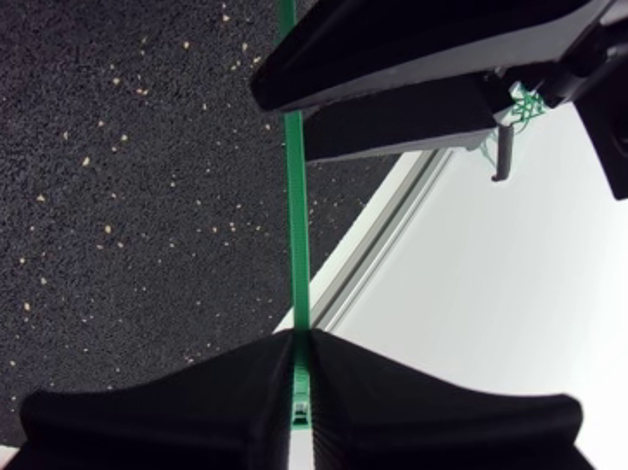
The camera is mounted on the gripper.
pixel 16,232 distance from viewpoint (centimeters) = 21
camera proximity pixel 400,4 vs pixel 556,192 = pixel 400,4
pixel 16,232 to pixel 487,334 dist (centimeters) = 59
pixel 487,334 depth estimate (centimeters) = 54
